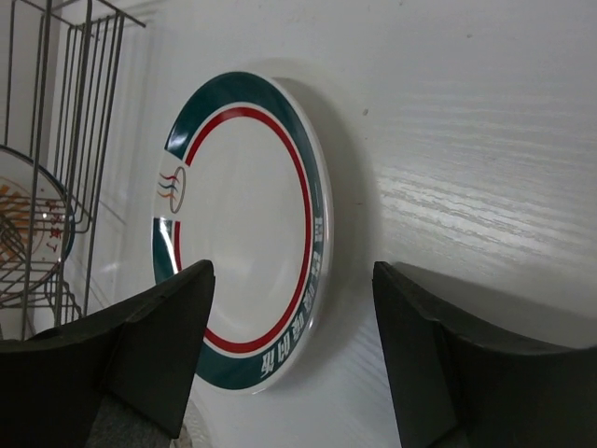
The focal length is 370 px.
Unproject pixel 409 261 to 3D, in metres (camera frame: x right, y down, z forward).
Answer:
(0.039, 0.016, 0.141)

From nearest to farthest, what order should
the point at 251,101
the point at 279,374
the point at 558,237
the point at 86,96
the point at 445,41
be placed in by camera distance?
1. the point at 558,237
2. the point at 445,41
3. the point at 279,374
4. the point at 251,101
5. the point at 86,96

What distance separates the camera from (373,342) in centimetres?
15.2

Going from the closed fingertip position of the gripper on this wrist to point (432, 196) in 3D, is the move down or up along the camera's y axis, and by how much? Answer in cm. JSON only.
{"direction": "up", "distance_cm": 2.8}

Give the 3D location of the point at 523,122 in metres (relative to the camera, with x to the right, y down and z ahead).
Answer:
(0.068, -0.031, 0.114)

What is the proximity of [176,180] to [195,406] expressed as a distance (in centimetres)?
16.1

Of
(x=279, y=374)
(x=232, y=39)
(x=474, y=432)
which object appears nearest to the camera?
(x=474, y=432)

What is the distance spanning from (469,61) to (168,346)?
13.3 cm

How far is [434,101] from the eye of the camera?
135 millimetres

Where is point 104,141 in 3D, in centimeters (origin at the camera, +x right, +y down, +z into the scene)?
(-21.8, -8.6, 39.3)

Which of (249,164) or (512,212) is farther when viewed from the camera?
(249,164)

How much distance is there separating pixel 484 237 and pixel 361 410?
90 mm

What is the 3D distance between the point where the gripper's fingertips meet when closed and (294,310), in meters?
0.03

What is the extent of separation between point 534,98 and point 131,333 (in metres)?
0.13

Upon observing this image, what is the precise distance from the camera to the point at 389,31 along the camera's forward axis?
14.9cm

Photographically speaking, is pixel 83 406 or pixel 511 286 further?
pixel 511 286

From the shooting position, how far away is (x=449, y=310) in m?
0.09

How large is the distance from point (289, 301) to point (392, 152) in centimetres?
8.7

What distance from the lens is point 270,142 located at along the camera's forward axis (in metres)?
0.20

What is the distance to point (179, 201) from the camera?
0.869ft

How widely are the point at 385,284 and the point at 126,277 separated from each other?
0.31 meters

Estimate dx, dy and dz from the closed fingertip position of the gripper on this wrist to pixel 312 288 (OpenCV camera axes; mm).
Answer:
(8, 11, 12)

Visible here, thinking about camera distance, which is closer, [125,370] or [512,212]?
[125,370]

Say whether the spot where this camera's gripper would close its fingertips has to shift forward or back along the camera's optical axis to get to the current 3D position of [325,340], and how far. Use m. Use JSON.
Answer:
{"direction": "forward", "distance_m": 0.022}

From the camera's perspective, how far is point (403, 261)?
0.14 metres

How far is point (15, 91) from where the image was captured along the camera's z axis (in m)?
0.60

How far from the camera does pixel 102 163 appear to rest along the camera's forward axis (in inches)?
15.71
